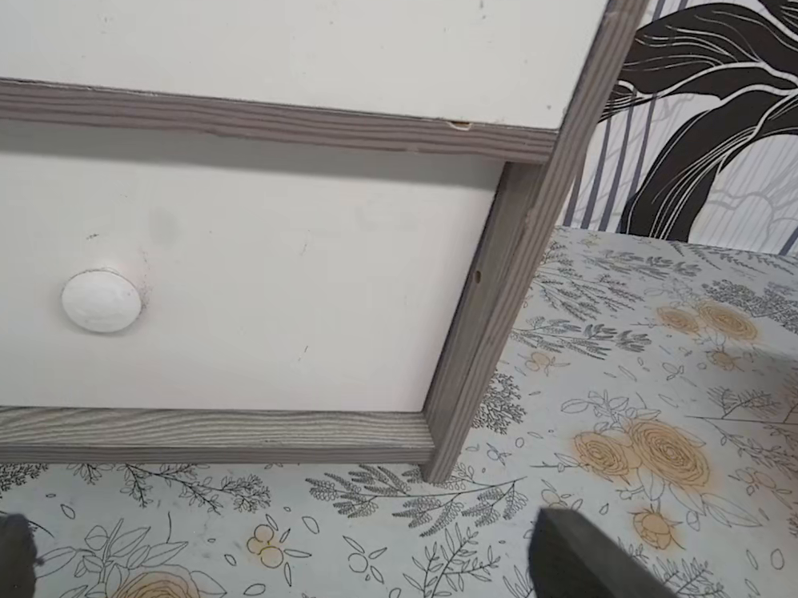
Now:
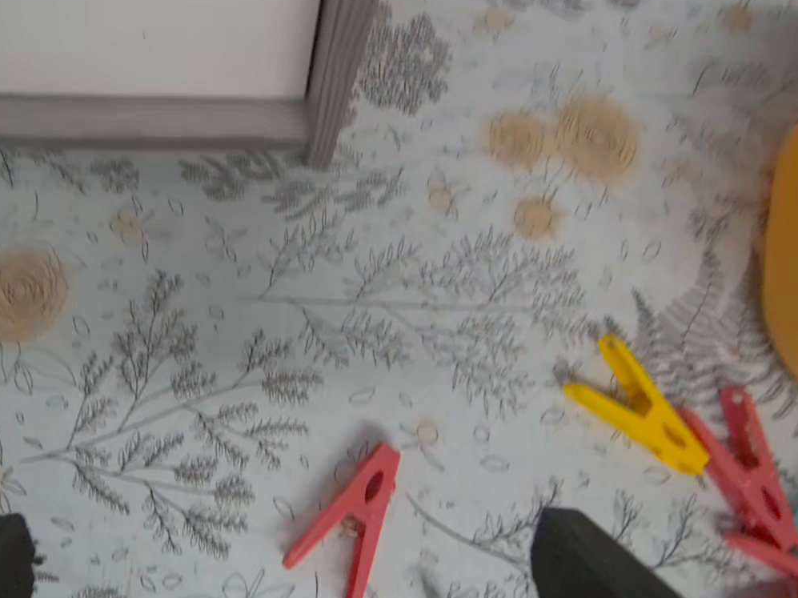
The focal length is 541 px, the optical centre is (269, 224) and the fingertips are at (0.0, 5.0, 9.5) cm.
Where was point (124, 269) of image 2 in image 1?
[268, 596]
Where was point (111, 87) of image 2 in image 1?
[256, 400]
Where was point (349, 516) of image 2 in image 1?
out of view
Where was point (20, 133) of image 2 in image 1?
[170, 444]
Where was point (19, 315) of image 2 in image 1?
out of view
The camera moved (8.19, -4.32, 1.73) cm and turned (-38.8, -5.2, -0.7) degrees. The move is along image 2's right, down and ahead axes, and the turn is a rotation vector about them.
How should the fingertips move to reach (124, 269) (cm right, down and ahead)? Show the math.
In image 1: (268, 596)
Lens distortion: small
Without the rotation = (268, 596) rotated by (38.8, 5.2, 0.7) degrees = (313, 184)
Parallax in x = 313 - 124 = 189 px
Pixels from centre = 313 - 269 = 44 px
Depth = (focal length * move right - pixels from centre * move ahead) / parallax = (541 * 8.19 - 44 * 1.73) / 189 = (4430.79 - 76.12) / 189 = 4354.67 / 189 = 23.0 cm
Right of the camera = (x - centre x) * depth / focal length = (124 - 269) * 23.0 / 541 = -6.2 cm
Down from the camera = (y - centre y) * depth / focal length = (269 - 224) * 23.0 / 541 = 1.9 cm
Offset = (right, down, depth) - fingertips = (-6.2, 1.9, 23.0) - (0.0, 5.0, 9.5) = (-6.2, -3.1, 13.5) cm
If I closed now, would that point be between the fingertips? no
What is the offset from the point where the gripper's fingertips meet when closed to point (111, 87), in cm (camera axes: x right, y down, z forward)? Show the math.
In image 1: (256, 400)
Lens distortion: small
Without the rotation = (256, 400) rotated by (38.8, 5.2, 0.7) degrees = (308, 19)
Parallax in x = 308 - 111 = 197 px
Pixels from centre = 308 - 269 = 39 px
Depth = (focal length * move right - pixels from centre * move ahead) / parallax = (541 * 8.19 - 39 * 1.73) / 197 = (4430.79 - 67.47) / 197 = 4363.32 / 197 = 22.1 cm
Right of the camera ~ -6.5 cm
Down from the camera ~ -5.3 cm
Offset = (right, down, depth) - fingertips = (-6.5, -5.3, 22.1) - (0.0, 5.0, 9.5) = (-6.5, -10.3, 12.6) cm
If I closed now, would that point be between the fingertips? no
